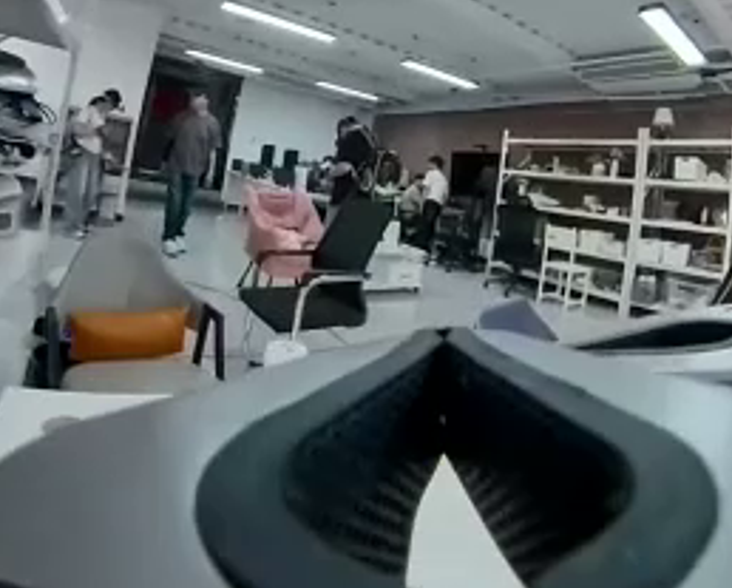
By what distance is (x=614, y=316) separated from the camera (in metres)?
4.106

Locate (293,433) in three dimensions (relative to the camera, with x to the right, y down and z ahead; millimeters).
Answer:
(-13, 26, 83)

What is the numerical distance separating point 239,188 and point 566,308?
4022mm

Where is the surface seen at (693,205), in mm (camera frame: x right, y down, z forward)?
(3309, -648, 3609)

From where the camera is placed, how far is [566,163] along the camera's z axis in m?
4.513

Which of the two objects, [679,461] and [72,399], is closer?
[679,461]

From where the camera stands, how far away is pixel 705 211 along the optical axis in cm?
350.0

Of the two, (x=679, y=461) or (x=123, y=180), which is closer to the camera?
(x=679, y=461)

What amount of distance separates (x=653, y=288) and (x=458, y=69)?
3.351 m

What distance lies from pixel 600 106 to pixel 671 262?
6.442 feet

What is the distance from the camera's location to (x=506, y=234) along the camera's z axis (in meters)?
4.896

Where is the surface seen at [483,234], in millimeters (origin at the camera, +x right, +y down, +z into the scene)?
(1489, -706, 5363)

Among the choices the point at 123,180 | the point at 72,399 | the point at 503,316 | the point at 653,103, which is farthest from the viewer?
the point at 123,180

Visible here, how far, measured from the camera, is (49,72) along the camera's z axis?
417.3 cm

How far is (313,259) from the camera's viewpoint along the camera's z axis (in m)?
2.444

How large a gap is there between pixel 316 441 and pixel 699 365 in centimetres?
13.4

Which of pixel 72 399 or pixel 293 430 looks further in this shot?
pixel 72 399

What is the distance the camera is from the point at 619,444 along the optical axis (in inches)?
2.80

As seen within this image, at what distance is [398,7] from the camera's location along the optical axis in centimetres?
357.1

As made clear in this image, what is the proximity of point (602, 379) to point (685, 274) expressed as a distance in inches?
183.28

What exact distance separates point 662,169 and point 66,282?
4823 millimetres

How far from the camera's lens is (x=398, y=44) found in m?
4.478

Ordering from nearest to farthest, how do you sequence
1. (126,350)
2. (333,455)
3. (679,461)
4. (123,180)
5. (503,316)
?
1. (679,461)
2. (333,455)
3. (503,316)
4. (126,350)
5. (123,180)
